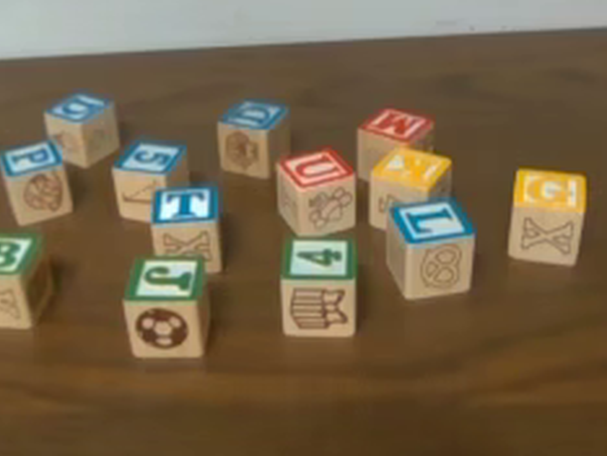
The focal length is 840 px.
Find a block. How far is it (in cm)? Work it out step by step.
Position in the image: (167, 307)
Endpoints: (167, 260), (167, 356)
Apparent span = 356 - 260 = 96 px
Physical span ~ 3.9 cm
Distance = focal length * physical span / apparent span = 840 * 3.9 / 96 = 34.1 cm
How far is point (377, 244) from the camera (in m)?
0.402
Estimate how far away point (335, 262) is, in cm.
34.4
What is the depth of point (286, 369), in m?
0.338
